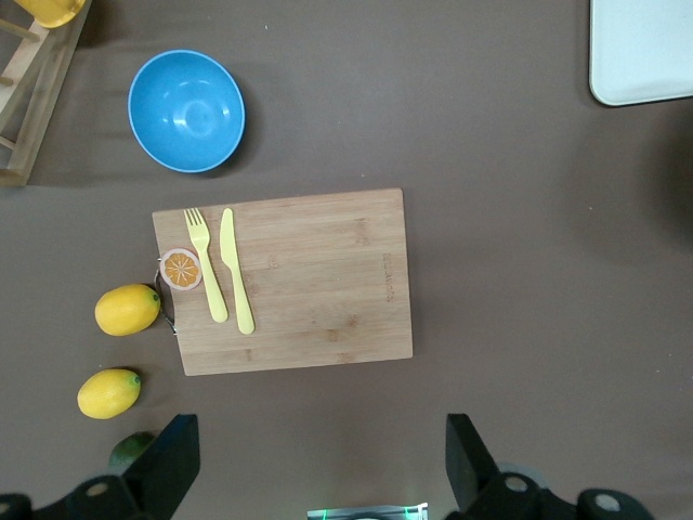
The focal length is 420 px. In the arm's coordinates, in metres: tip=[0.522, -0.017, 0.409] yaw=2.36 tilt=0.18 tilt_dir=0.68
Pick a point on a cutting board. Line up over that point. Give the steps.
Cutting board: pixel (323, 257)
Going straight down, the gripper lands at: (347, 231)
Error right in the picture ≈ -0.033 m
Error up in the picture ≈ -0.033 m
Picture right, in the arm's axes = (cos(yaw), sin(yaw)) = (cos(2.36), sin(2.36)) = (-0.710, 0.704)
Picture up, in the arm's axes = (-sin(yaw), cos(yaw)) = (-0.704, -0.710)
Move = error right · picture right + error up · picture up = -0.033 · (-0.710, 0.704) + (-0.033) · (-0.704, -0.710) = (0.047, 0.000) m
Goal = tip + move = (0.522, -0.017) + (0.047, 0.000) = (0.569, -0.017) m
Distance to move = √(0.047² + 0.000²) = 0.047 m
Already lined up (within 0.02 m)? 0.047 ≥ 0.02, so no
